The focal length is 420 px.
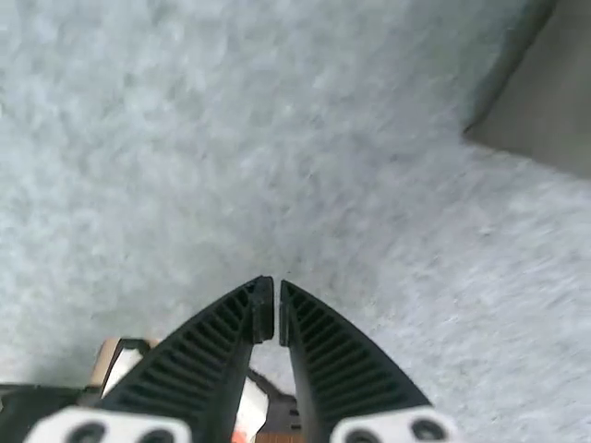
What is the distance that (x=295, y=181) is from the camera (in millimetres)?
192

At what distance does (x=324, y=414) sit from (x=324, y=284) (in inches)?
5.55

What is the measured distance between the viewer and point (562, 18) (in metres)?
0.139

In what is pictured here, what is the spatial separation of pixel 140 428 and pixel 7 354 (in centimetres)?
27.5

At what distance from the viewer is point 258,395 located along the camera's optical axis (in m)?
0.267

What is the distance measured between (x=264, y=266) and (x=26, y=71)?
0.450 ft

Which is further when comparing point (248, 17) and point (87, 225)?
point (87, 225)

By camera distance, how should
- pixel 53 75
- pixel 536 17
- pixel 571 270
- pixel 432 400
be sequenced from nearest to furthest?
pixel 536 17 → pixel 53 75 → pixel 571 270 → pixel 432 400

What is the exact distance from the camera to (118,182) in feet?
0.656

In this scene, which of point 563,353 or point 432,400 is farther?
point 432,400

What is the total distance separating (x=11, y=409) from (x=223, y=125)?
0.259 m

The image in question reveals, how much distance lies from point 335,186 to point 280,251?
0.154 feet

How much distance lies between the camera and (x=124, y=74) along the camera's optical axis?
0.173 metres

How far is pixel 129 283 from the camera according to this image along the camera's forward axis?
23.4 cm

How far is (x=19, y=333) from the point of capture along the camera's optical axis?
0.870 ft

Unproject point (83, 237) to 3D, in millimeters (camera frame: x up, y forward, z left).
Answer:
(-8, 220, 116)

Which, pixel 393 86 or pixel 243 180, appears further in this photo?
pixel 243 180

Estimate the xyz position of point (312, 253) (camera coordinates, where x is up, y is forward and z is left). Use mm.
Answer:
(-16, 212, -4)

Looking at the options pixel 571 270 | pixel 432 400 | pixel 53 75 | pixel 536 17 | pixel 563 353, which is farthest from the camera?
pixel 432 400

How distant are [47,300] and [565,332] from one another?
294mm

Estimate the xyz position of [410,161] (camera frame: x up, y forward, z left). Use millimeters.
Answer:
(27, 182, -46)

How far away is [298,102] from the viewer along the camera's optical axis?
173 mm

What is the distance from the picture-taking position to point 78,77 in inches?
6.90
